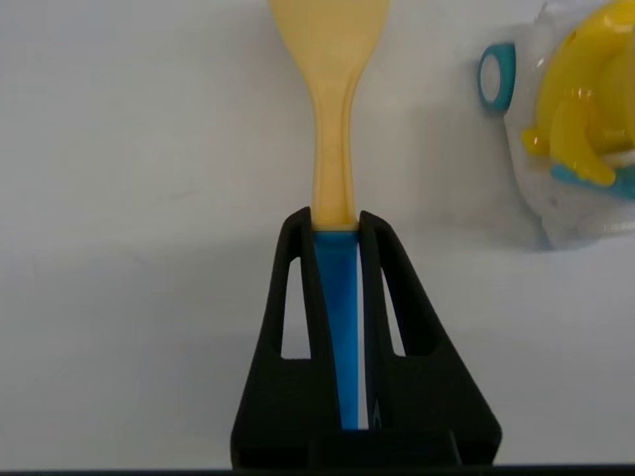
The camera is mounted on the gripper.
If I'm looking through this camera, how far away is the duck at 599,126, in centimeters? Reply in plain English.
The duck at 599,126 sits 13.6 cm from the camera.
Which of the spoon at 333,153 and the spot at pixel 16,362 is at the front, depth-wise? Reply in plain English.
Comparing the spoon at 333,153 and the spot at pixel 16,362, the smaller distance from the camera belongs to the spoon at 333,153.
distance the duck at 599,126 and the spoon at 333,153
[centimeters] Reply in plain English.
As the crow flies, the duck at 599,126 to the spoon at 333,153 is 8.6 cm.
